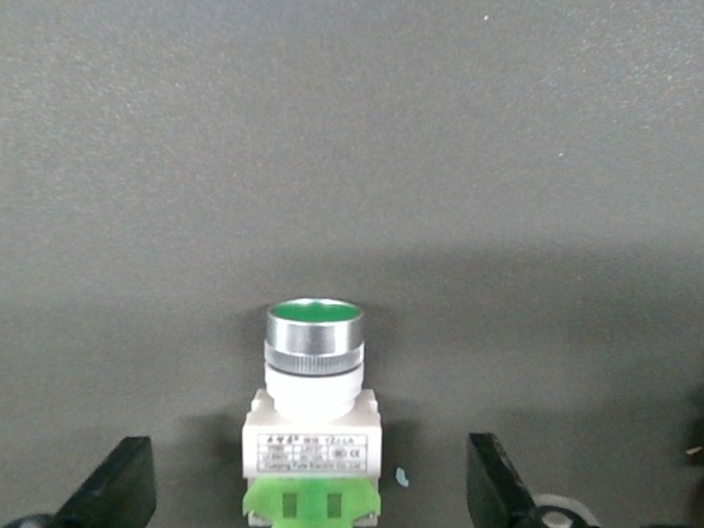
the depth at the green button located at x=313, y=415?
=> around 15 cm
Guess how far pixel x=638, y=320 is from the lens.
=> around 17 cm
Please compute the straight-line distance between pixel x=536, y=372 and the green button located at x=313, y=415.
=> around 7 cm
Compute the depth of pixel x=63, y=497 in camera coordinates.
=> around 17 cm
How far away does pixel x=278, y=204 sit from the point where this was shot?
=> around 16 cm
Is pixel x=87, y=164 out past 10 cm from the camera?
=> yes
